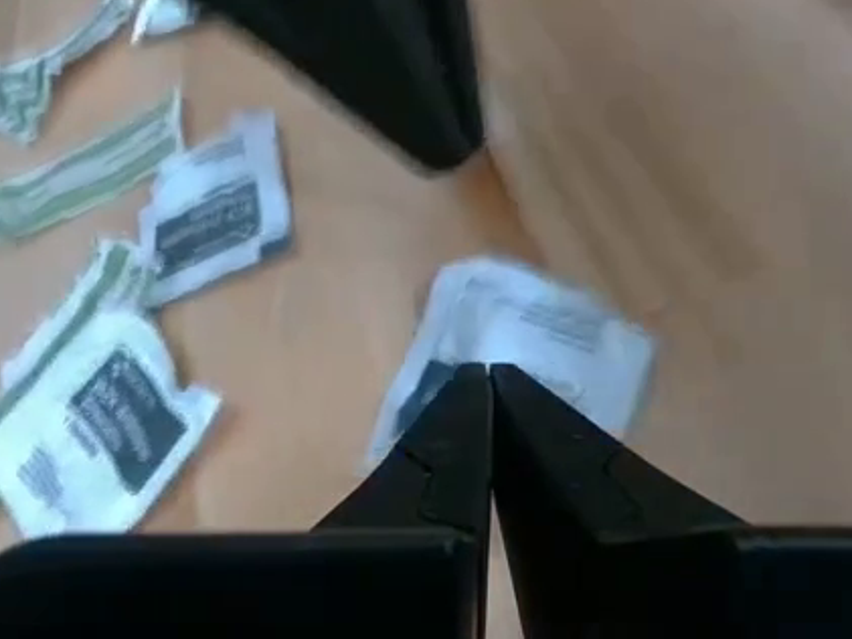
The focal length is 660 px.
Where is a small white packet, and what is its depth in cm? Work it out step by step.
Pixel: (81, 455)
Endpoints: (19, 529), (169, 356)
Apparent size = √((169 - 19)² + (529 - 356)²) = 229 px
Actual size ≈ 5.4 cm
Depth = focal length × actual size / apparent size = 660 × 5.4 / 229 = 15.6 cm
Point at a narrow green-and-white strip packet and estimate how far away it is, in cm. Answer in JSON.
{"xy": [49, 195], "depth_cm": 22.8}
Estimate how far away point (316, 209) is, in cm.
18.4
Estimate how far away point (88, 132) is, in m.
0.243
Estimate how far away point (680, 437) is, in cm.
12.3
